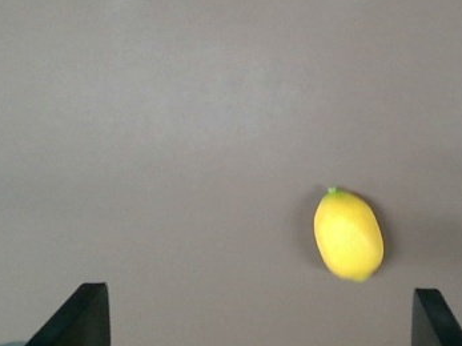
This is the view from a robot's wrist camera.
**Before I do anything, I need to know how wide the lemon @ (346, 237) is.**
6.7 cm

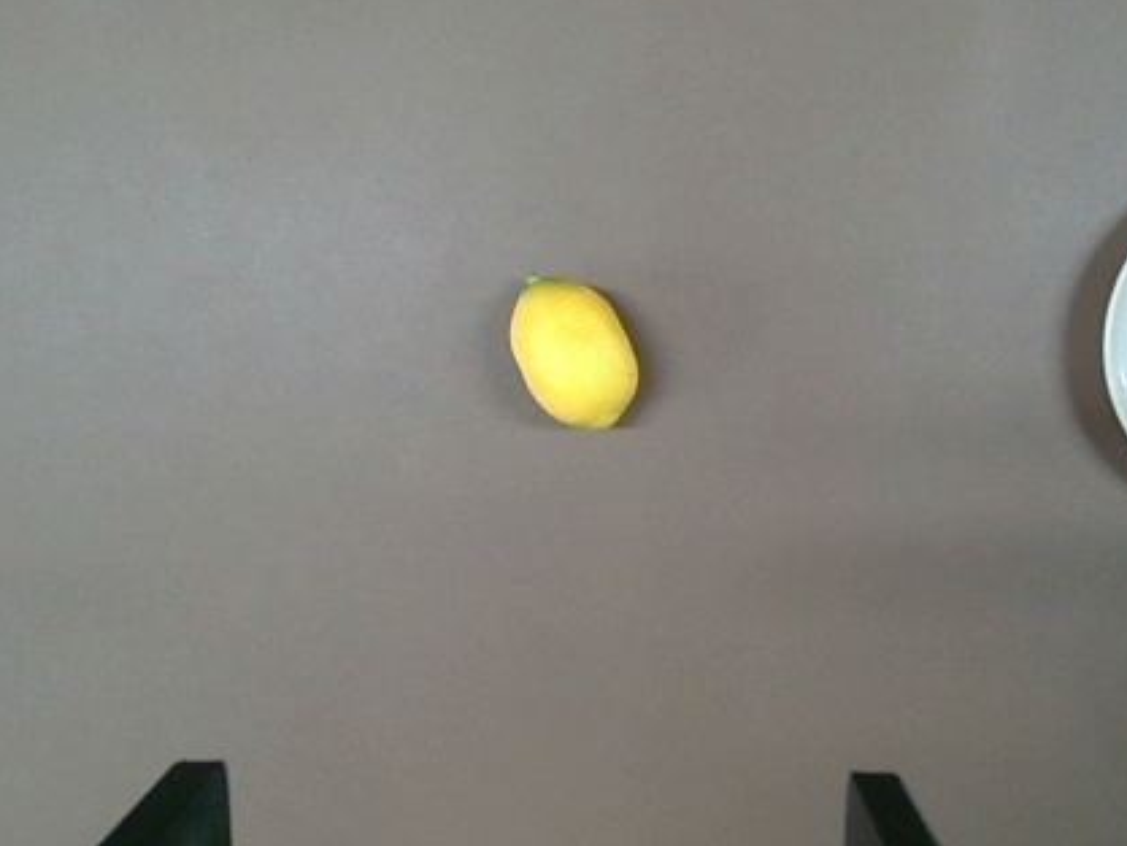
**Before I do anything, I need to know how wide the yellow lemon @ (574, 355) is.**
6.8 cm

